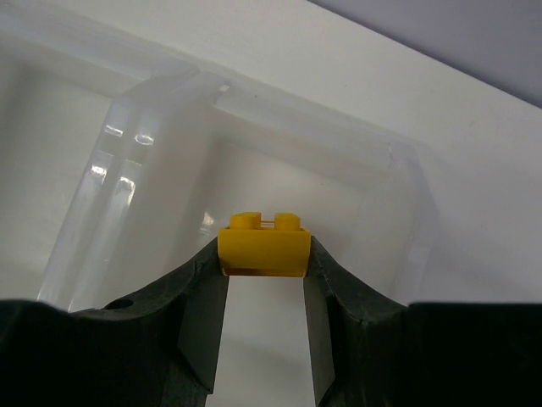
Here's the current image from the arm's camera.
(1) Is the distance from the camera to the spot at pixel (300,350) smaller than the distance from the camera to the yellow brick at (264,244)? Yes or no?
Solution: No
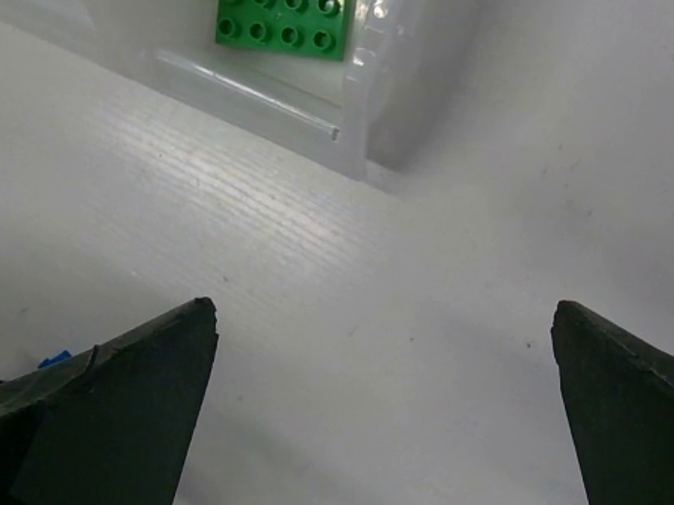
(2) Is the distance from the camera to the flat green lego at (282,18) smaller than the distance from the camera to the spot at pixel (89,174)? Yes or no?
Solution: Yes
